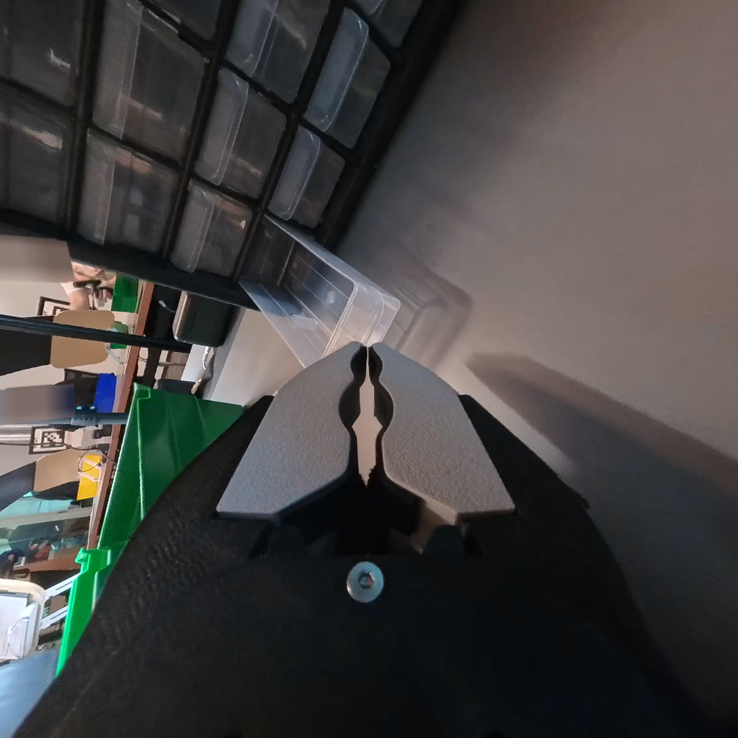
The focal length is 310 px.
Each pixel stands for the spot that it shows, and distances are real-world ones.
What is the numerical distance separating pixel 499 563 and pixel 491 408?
92 mm

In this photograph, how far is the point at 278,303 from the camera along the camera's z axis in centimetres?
23.6

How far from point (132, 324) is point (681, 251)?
2091 mm

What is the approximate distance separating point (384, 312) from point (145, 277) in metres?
0.165

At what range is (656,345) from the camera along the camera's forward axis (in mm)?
101

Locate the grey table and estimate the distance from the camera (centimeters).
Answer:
(559, 200), 13.0 centimeters

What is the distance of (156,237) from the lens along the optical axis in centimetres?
20.0

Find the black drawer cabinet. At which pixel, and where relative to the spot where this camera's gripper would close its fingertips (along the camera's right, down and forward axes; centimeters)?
(160, 275), offset (-13.9, -5.2, 6.3)

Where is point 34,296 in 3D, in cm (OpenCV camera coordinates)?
(-242.0, -52.6, 223.7)

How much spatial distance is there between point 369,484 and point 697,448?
14.2 cm

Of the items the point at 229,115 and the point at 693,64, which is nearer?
the point at 693,64

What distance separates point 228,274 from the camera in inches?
9.28

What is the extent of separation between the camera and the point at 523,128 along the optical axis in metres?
0.147

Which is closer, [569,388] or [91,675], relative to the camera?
[91,675]

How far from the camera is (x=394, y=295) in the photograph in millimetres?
198

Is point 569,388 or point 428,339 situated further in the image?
point 428,339

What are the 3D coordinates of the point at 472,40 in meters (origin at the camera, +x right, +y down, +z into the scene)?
(0.059, -0.190, 0.178)

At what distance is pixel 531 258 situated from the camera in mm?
135

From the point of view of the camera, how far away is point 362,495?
0.604 ft
